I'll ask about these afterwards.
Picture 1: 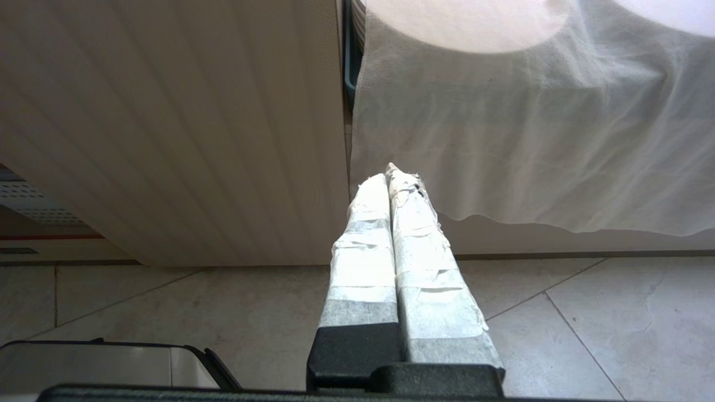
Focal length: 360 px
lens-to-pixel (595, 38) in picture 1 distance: 37 centimetres
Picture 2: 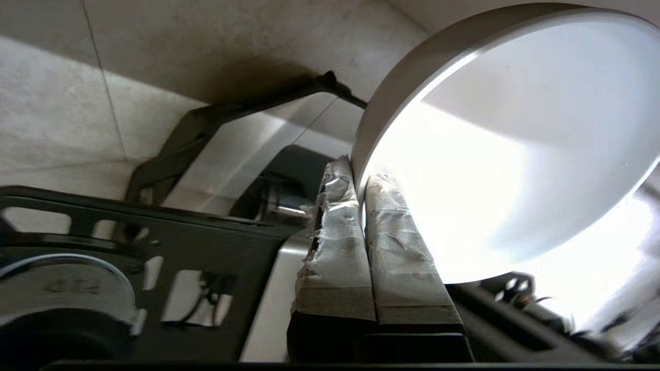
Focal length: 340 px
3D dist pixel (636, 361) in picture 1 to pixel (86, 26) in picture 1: 89 centimetres
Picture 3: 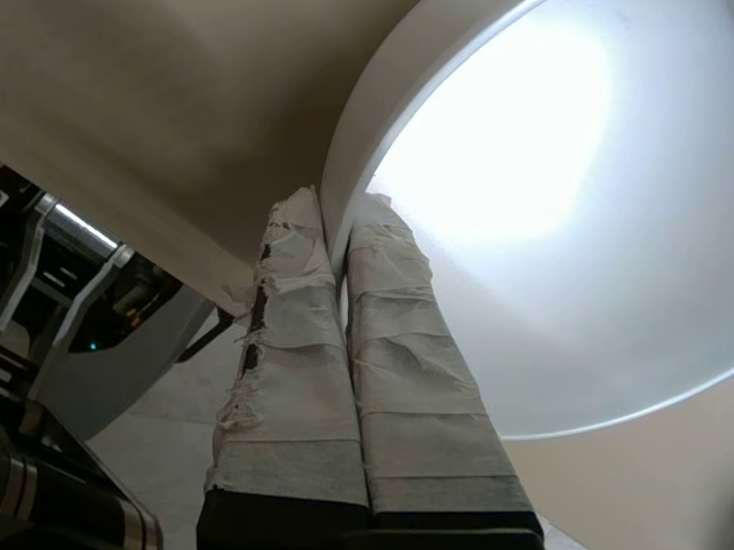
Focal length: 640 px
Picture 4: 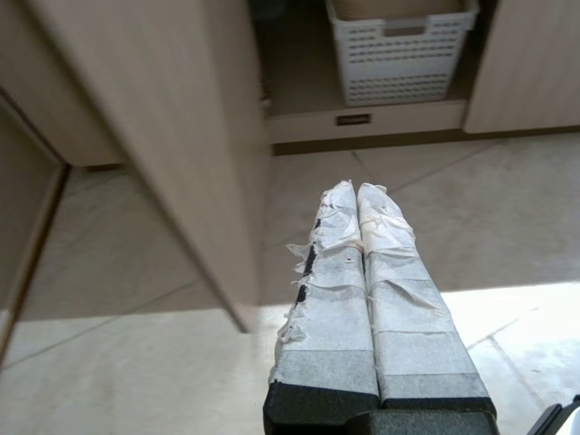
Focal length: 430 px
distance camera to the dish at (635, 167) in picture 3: 14 centimetres
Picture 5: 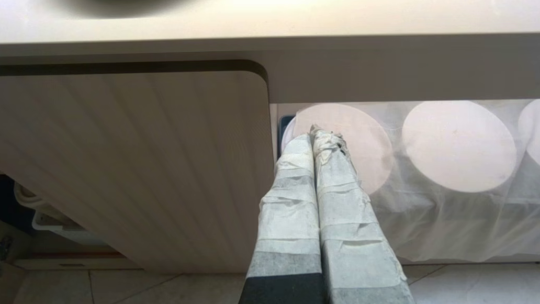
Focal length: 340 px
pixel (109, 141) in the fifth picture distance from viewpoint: 42 centimetres
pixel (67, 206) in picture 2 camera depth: 24 centimetres
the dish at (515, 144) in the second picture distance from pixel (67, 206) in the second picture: 28 centimetres
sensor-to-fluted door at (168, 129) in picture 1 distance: 37 centimetres
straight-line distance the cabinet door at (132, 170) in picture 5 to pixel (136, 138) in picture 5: 9 centimetres
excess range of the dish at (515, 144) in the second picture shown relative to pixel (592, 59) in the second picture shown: 3 centimetres
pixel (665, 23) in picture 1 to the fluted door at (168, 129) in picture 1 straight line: 51 centimetres
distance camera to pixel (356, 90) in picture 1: 35 centimetres
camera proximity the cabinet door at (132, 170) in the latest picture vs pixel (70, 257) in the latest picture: the cabinet door at (132, 170) in the latest picture
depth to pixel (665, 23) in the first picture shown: 35 centimetres
